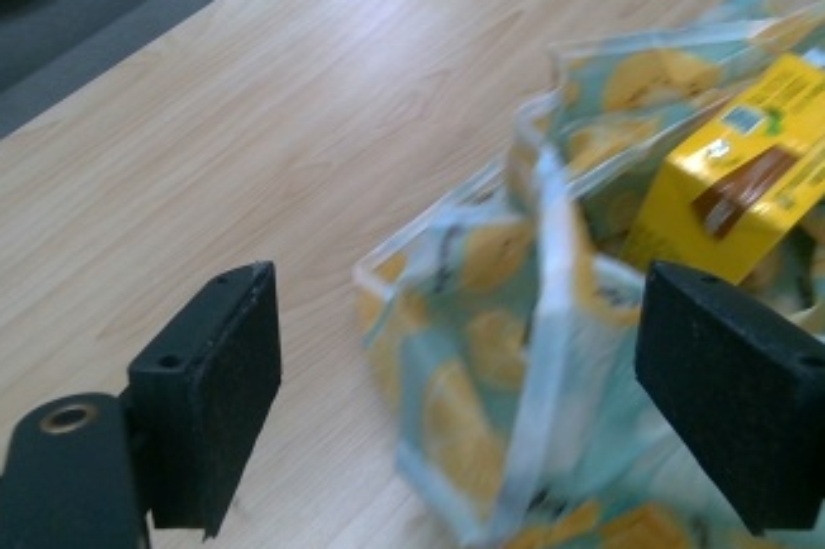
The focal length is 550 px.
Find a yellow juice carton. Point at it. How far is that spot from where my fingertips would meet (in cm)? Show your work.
Where the fingertips would meet: at (446, 302), depth ≈ 11.4 cm
Yellow juice carton: at (755, 168), depth ≈ 16.5 cm
Forward = object depth - fingertip depth = 16.5 - 11.4 = 5.1 cm
Right of the fingertips ≈ 9.8 cm
Down from the fingertips ≈ -3.7 cm
Distance = √(forward² + right² + down²) = √(5.1² + 9.8² + (-3.7)²) = 11.7 cm
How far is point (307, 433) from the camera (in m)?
0.251
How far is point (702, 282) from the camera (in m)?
0.090
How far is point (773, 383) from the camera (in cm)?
6.8
